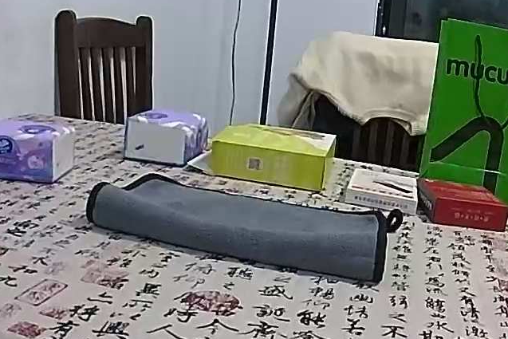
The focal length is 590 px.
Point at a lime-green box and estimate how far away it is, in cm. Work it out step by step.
Position in the image: (246, 153)
Edges: (210, 145), (329, 163)
Apparent size = √((329 − 210)² + (163 − 145)²) = 120 px
True size ≈ 16.9 cm
Depth = focal length × true size ÷ apparent size = 590 × 16.9 ÷ 120 = 83.1 cm
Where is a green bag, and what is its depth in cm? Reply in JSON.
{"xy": [490, 73], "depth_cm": 78.8}
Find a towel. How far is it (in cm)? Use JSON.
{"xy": [375, 77], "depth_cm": 166.0}
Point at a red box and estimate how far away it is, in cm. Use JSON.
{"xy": [446, 203], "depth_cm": 70.3}
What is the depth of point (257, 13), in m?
2.096
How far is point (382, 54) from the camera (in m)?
1.645
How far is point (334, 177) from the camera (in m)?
0.915
